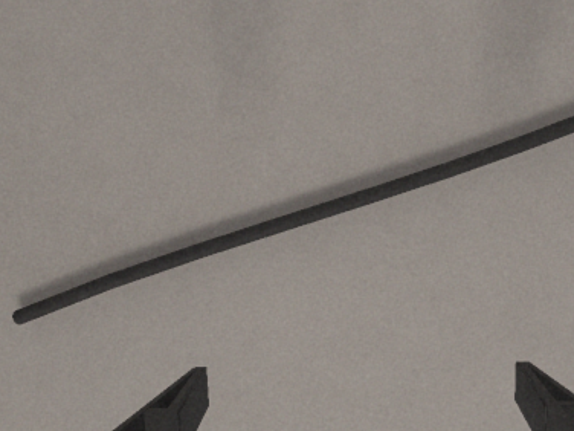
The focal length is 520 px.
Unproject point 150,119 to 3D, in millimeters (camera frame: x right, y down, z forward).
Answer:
(-56, -40, 223)

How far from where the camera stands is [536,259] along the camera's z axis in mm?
215

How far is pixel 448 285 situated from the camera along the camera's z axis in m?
0.222

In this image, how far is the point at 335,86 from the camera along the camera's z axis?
211 millimetres

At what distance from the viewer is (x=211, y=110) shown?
219mm

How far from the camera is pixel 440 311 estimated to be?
22.5 centimetres

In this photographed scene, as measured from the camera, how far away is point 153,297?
0.239m

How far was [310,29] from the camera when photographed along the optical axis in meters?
0.207

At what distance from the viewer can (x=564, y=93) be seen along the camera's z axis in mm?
200

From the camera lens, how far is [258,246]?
229 mm
